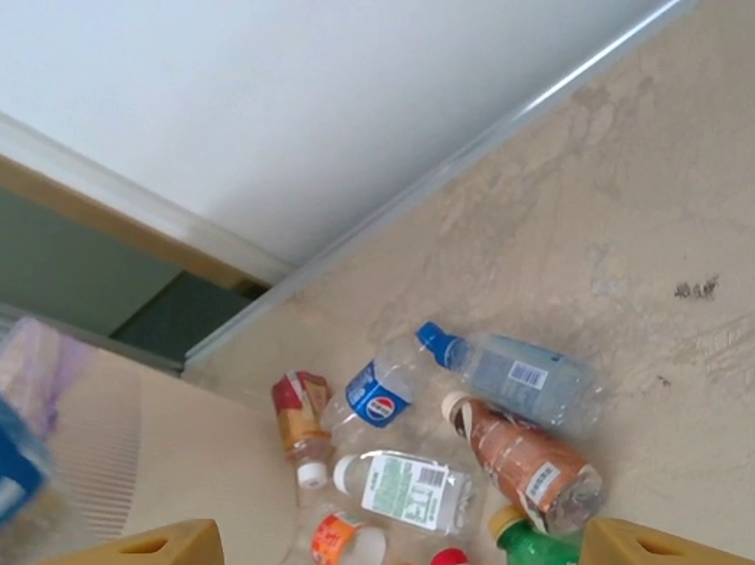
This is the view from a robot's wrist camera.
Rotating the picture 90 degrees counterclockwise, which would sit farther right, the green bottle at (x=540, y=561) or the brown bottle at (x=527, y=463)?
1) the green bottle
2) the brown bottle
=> 1
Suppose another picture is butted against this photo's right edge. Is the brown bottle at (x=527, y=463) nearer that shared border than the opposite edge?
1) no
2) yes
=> 2
